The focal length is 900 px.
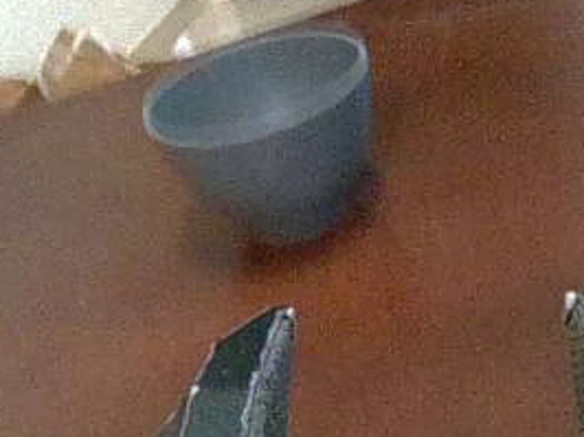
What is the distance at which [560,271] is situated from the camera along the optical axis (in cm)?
29.4

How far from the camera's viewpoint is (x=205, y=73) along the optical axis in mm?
401

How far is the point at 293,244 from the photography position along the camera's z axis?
364 mm

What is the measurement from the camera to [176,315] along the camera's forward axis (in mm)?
354

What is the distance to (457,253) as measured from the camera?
322mm

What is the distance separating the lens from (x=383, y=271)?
12.94 inches

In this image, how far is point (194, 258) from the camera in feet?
1.255

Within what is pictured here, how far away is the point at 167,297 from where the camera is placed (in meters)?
0.364
